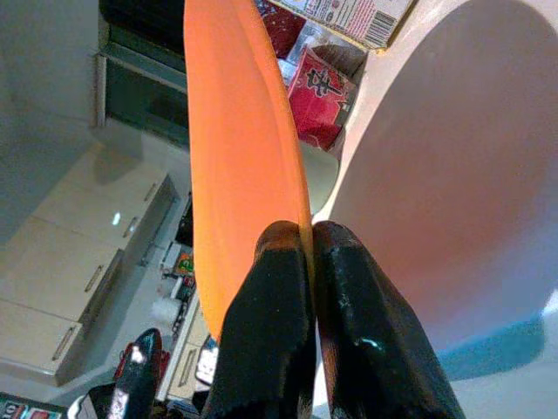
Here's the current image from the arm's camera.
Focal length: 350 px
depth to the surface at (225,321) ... 65 mm
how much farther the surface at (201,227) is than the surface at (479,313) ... 123 mm
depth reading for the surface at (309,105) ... 429 mm
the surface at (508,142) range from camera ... 147 mm
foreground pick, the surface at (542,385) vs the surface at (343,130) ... The surface at (542,385)
